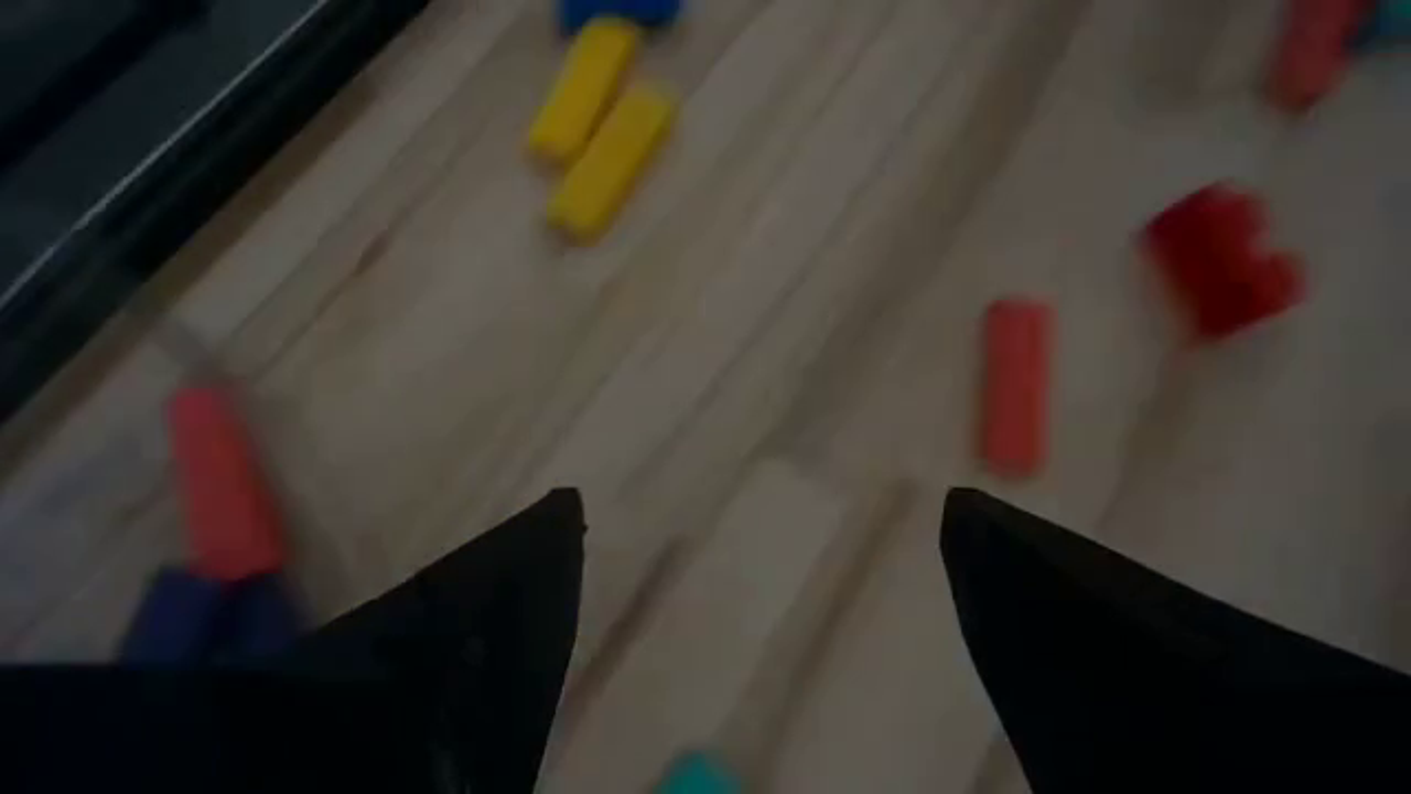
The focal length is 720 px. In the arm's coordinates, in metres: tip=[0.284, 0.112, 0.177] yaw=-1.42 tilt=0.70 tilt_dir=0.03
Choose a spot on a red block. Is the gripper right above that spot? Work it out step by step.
Red block: at (1017, 318)
Where the gripper would land: (692, 608)
Gap right in the picture ≈ 0.140 m
Gap up in the picture ≈ 0.120 m
Picture right, in the arm's axes = (cos(yaw), sin(yaw)) = (cos(-1.42), sin(-1.42)) = (0.150, -0.989)
Picture up, in the arm's axes = (-sin(yaw), cos(yaw)) = (0.989, 0.150)
Move = gap right * picture right + gap up * picture up = 0.140 * (0.150, -0.989) + 0.120 * (0.989, 0.150) = (0.140, -0.120) m
Target = tip + move = (0.284, 0.112) + (0.140, -0.120) = (0.424, -0.008) m
Length of the move = sqrt(0.140^2 + (-0.120)^2) = 0.184 m
Lined up (within 0.02 m)? 0.184 >= 0.02, so no
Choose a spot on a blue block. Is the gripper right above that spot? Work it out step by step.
Blue block: at (173, 627)
Where the gripper would land: (692, 608)
Gap right in the picture ≈ -0.172 m
Gap up in the picture ≈ -0.010 m
Picture right, in the arm's axes = (cos(yaw), sin(yaw)) = (cos(-1.42), sin(-1.42)) = (0.150, -0.989)
Picture up, in the arm's axes = (-sin(yaw), cos(yaw)) = (0.989, 0.150)
Move = gap right * picture right + gap up * picture up = -0.172 * (0.150, -0.989) + (-0.010) * (0.989, 0.150) = (-0.036, 0.169) m
Target = tip + move = (0.284, 0.112) + (-0.036, 0.169) = (0.248, 0.281) m
Length of the move = sqrt((-0.036)^2 + 0.169^2) = 0.173 m
Lined up (within 0.02 m)? 0.173 >= 0.02, so no
